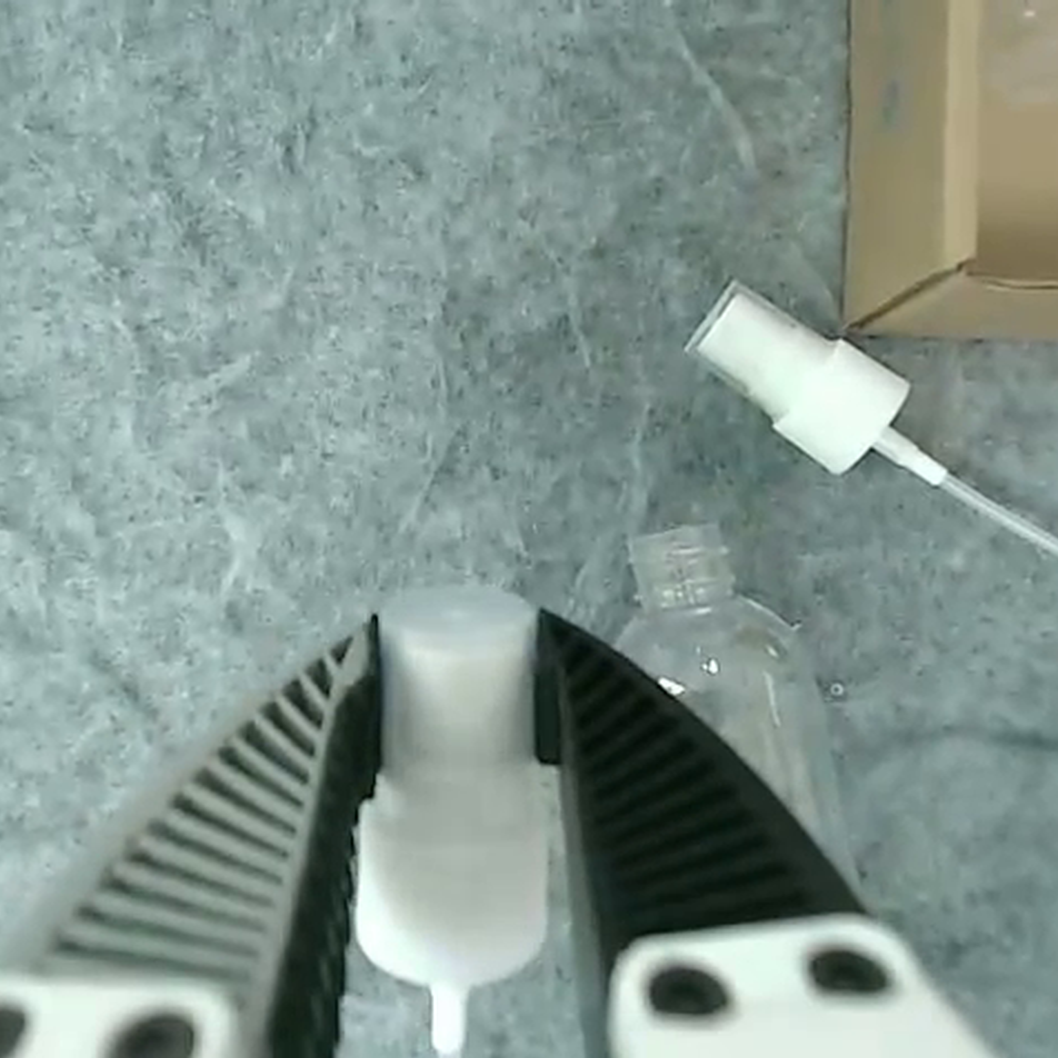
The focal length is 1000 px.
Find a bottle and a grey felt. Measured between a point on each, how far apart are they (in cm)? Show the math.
Bottle: at (716, 650), depth ≈ 21.4 cm
Grey felt: at (238, 321), depth ≈ 22.0 cm
Gap in the image plane ≈ 12.6 cm
Depth gap = 22.0 - 21.4 = 0.6 cm
Total distance = sqrt(gap in the image plane^2 + depth gap^2) = sqrt(12.6^2 + 0.6^2) = 12.6 cm
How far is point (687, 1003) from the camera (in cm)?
7.7
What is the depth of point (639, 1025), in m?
0.07
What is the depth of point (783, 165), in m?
0.22
